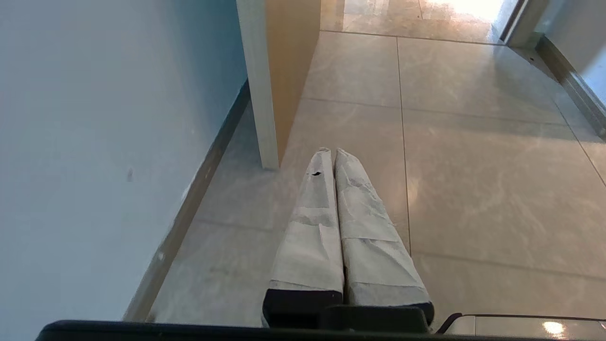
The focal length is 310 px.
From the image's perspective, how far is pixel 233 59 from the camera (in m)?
1.085

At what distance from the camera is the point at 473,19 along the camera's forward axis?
1805mm

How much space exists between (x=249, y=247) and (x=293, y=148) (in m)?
0.404

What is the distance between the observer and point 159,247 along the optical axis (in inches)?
29.81

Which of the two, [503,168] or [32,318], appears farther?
[503,168]

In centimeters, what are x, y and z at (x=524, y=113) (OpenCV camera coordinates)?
(89.1, -24.5, 122.6)

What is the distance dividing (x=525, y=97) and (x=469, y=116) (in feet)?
1.032

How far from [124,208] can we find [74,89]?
0.249 meters

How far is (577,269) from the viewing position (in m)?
0.796

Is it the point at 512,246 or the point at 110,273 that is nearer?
the point at 110,273

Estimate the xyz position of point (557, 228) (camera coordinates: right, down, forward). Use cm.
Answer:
(73.5, 15.8, 87.6)

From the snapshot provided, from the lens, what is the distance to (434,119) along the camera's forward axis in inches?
47.20

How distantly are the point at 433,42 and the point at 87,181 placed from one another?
1684 mm

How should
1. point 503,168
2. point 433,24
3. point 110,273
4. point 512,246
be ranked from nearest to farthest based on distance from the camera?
point 110,273 < point 512,246 < point 503,168 < point 433,24

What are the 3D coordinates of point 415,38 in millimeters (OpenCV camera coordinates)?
(610, -734, 1650)

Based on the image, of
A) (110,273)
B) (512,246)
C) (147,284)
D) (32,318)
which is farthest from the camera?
(512,246)

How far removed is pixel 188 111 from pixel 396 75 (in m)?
0.983

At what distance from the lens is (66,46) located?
44.4 centimetres

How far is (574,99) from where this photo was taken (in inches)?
49.97

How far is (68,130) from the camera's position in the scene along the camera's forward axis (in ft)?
1.524

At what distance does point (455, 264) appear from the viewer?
31.79 inches

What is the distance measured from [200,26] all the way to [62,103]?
487 millimetres

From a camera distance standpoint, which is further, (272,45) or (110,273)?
(272,45)
